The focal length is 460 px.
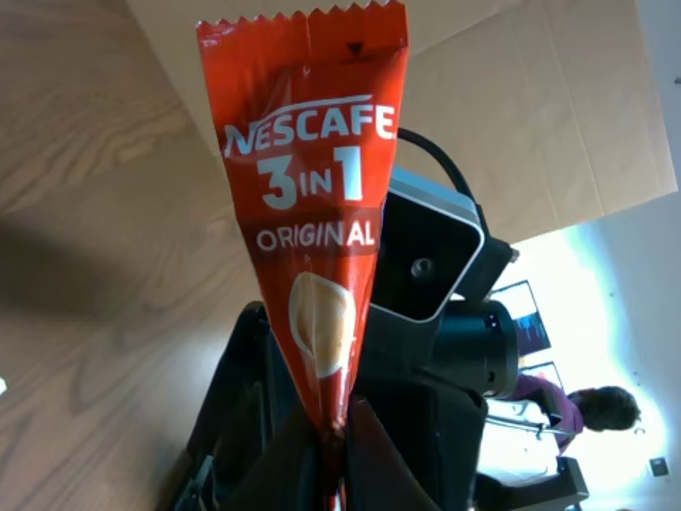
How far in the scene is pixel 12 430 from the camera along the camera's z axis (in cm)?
42.5

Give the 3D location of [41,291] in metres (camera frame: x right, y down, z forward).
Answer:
(-0.334, 0.040, 0.501)

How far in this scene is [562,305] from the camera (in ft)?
11.70

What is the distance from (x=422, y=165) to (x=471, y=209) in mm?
729

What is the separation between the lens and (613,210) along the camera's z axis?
0.85 meters

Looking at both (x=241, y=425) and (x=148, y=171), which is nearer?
(x=241, y=425)

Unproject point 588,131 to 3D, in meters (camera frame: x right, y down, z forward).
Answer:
(0.426, -0.214, 0.804)

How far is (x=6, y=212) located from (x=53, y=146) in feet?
0.42

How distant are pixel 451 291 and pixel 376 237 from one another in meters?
0.08

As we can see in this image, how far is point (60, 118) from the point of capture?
607mm

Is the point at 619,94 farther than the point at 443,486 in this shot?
Yes

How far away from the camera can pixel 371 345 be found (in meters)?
0.17

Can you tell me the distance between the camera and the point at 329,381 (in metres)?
0.08

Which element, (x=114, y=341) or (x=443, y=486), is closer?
(x=443, y=486)

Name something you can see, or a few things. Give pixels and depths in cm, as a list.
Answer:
- sachet (315, 213): 8.1 cm

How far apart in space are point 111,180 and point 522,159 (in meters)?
0.69

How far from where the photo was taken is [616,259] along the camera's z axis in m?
3.39

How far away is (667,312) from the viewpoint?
348.3 cm
